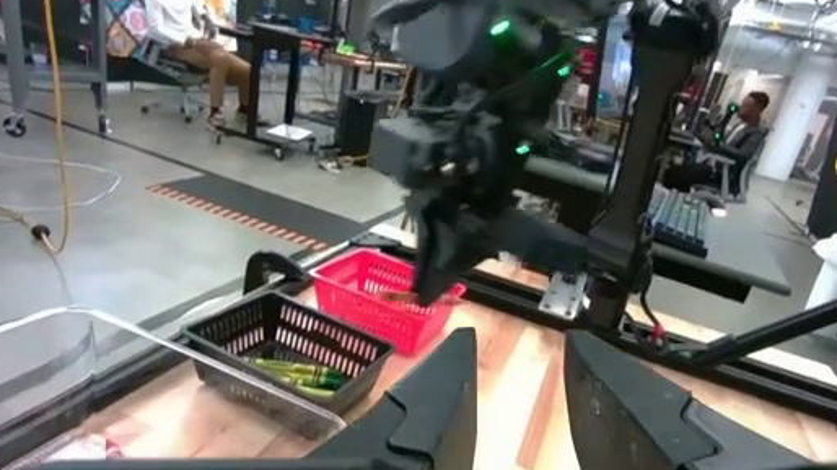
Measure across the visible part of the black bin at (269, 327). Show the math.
Actual size ~ 16.1 cm
Edges: (218, 313), (374, 385)
Size in pixels = sqrt((374 - 218)**2 + (385 - 313)**2) = 172 px
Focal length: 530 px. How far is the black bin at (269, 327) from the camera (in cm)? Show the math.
Depth = focal length * actual size / size in pixels = 530 * 16.1 / 172 = 49.6 cm
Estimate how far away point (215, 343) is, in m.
0.482
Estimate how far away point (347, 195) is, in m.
3.708
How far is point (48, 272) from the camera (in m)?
2.065
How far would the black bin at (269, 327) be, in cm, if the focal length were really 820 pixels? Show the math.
Depth = focal length * actual size / size in pixels = 820 * 16.1 / 172 = 76.8 cm
